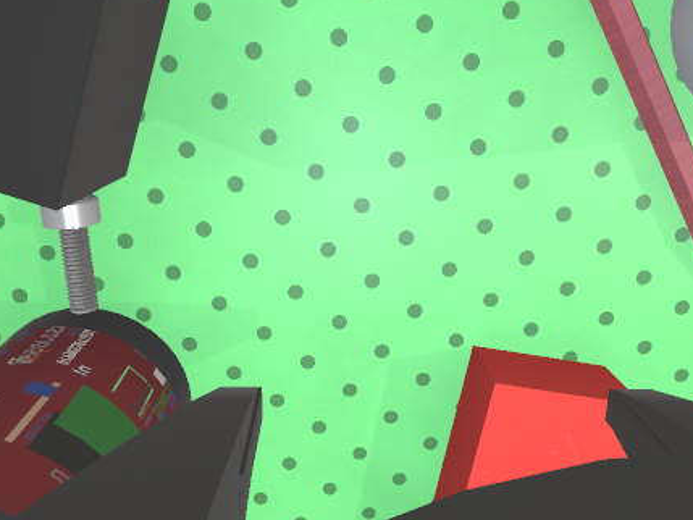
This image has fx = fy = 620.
- How far away does the bolt seen at (76, 249) sit from the point where this was shot in millimeters? No need to be exact.
= 168
- How far away does the block seen at (525, 419) sit from the point where this was shot in millimeters? No need to be exact.
= 173
- How far away does the pencil seen at (659, 117) sit from the point where this was shot in millimeters? No need to be exact.
= 167
- How far away does pixel (674, 388) sit from the point where this was shot in millimeters? No need to be exact.
= 201
- How far away does pixel (404, 189) sit from the point where this was shot in millimeters? No need to be exact.
= 179
